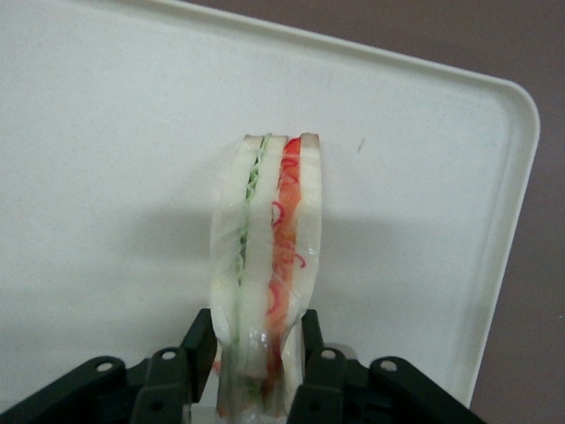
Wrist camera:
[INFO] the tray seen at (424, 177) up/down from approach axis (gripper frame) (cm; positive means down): -7
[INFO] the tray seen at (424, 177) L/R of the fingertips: right
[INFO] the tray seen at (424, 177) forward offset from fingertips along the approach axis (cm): 7
